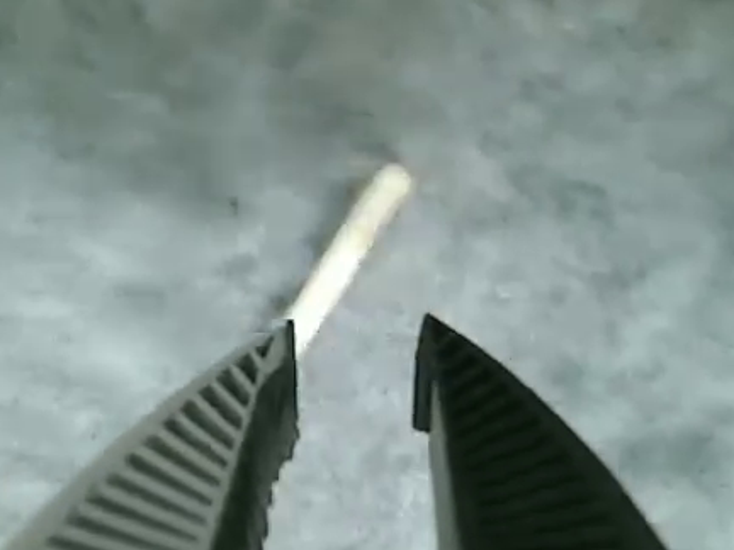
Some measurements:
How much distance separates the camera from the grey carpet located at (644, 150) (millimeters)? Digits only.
157
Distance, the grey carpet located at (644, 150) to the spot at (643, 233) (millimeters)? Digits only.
19
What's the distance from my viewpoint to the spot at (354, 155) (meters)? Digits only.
0.156
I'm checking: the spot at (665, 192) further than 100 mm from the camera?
Yes
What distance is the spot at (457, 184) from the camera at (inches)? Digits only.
6.2
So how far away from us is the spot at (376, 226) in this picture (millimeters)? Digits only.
157
